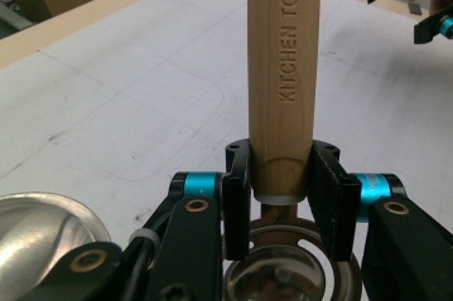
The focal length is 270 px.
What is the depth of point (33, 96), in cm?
27.2
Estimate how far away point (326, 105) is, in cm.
30.4
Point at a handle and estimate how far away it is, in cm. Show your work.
Pixel: (280, 74)
Edges: (249, 102), (314, 102)
Apparent span = 314 - 249 = 65 px
True span ≈ 2.2 cm
Distance from the camera = focal length * true span / apparent span = 270 * 2.2 / 65 = 9.1 cm
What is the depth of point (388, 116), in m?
0.303
